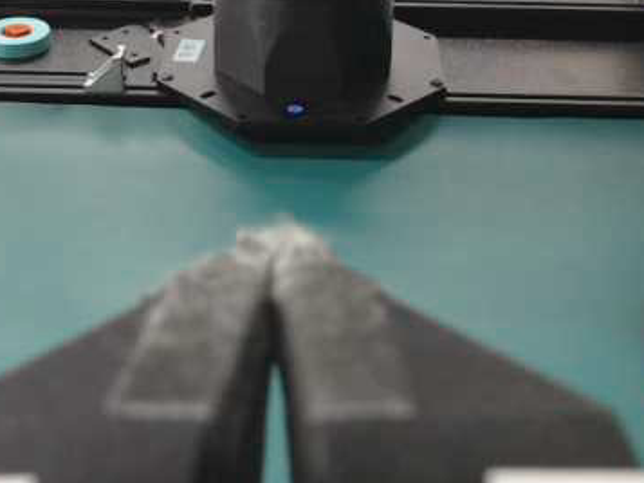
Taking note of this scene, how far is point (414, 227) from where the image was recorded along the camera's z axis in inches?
28.40

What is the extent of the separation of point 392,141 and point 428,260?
0.154 m

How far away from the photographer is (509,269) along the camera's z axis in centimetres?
68.2

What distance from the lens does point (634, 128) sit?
83.5cm

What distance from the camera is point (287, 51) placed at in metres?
0.751

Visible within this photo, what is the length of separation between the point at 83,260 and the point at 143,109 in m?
0.206

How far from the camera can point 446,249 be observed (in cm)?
70.1

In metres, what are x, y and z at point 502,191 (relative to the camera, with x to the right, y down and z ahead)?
(0.116, -0.032, 0.758)

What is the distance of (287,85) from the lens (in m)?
0.768

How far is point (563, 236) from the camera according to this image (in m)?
0.713

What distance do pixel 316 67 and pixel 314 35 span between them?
0.080ft

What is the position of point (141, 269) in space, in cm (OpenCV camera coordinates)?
(-10.5, 1.6, 68.1)

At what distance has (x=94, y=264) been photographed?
68.7cm

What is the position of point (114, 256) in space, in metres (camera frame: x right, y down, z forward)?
(-0.123, 0.009, 0.692)

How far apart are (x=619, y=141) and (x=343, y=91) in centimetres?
19.9

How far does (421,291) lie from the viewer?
2.179ft
